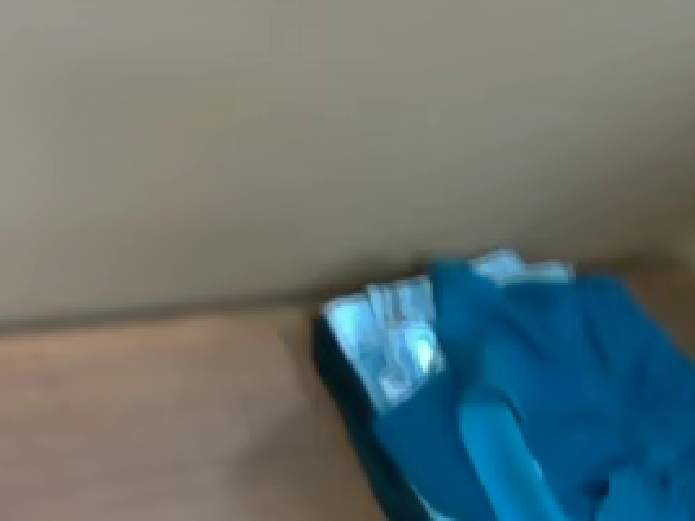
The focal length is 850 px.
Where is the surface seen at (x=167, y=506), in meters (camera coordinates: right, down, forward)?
(-0.097, 0.134, 0.466)

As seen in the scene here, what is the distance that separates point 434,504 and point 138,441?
0.554ft

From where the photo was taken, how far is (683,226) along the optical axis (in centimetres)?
78.0

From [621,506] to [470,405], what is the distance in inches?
4.05

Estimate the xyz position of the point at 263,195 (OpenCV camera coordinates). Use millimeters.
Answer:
(-44, -35, 452)

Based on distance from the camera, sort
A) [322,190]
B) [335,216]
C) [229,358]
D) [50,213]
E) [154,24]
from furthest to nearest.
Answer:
[229,358] → [335,216] → [322,190] → [50,213] → [154,24]

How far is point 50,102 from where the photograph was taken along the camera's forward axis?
13.15 inches

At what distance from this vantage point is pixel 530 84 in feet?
1.484

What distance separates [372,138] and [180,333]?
18.8cm

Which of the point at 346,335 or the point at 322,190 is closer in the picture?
the point at 322,190

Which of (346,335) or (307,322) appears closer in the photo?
(346,335)

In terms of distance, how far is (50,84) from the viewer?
325 mm

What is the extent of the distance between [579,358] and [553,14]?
0.232 m

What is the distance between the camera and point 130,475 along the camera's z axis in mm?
468

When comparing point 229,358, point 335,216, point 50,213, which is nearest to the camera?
point 50,213

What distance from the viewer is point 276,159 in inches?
16.76

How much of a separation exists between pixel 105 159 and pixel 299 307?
24.3 centimetres

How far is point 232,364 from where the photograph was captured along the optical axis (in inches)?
21.33

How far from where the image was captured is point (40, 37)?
30.3 centimetres

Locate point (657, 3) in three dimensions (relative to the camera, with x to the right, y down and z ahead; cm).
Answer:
(16.3, -13.5, 42.9)

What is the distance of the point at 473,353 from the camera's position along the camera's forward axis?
19.82 inches

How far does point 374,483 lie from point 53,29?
1.101 ft
